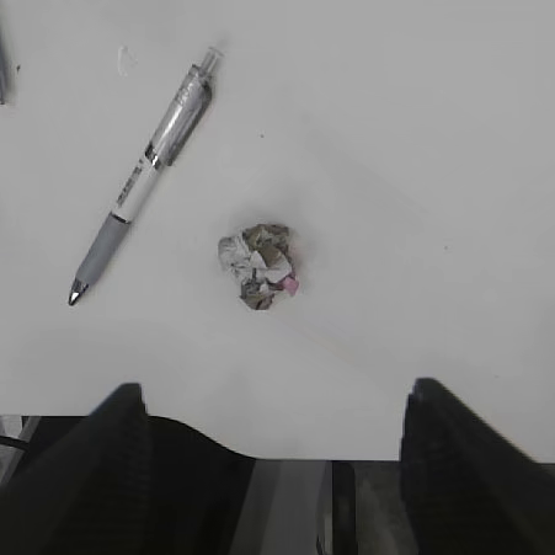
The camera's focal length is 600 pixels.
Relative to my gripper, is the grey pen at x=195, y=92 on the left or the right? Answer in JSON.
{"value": "left"}
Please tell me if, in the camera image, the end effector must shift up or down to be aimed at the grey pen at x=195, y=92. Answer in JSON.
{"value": "up"}
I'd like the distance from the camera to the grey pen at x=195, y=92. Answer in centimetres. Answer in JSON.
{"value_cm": 29.3}
